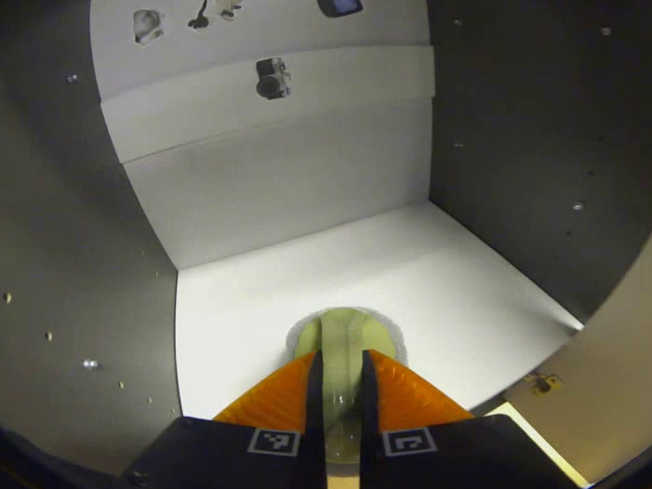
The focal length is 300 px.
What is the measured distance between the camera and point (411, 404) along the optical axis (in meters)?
0.091

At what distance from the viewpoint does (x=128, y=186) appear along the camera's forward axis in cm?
25.3

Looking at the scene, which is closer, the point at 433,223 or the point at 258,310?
the point at 258,310

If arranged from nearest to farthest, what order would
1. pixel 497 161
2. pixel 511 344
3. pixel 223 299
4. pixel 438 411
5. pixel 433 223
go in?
pixel 438 411 → pixel 511 344 → pixel 497 161 → pixel 223 299 → pixel 433 223

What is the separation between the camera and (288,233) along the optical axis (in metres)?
0.368

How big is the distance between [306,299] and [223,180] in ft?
0.539

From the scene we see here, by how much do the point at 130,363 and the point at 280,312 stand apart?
0.507 ft

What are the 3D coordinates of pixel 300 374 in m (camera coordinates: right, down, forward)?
(-0.012, 0.065, 0.119)

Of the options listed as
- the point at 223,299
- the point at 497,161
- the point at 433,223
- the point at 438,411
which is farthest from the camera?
the point at 433,223

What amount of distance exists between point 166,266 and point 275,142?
0.203m

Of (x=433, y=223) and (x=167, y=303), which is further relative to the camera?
(x=433, y=223)

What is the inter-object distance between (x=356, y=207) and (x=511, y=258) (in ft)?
0.667

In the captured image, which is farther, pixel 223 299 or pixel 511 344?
pixel 223 299

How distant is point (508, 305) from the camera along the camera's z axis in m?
0.242

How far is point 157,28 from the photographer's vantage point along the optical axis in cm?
17.7

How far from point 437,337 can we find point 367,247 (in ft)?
0.489

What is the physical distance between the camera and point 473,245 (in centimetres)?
31.6

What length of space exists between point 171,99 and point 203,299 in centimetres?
23.9

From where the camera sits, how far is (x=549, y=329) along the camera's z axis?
0.207 meters

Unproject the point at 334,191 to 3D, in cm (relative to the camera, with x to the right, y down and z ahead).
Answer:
(1.0, -7.1, 35.1)

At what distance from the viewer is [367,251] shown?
338 millimetres

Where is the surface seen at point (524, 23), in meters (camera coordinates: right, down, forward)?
(0.162, -0.200, 0.133)

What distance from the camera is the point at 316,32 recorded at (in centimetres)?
22.8
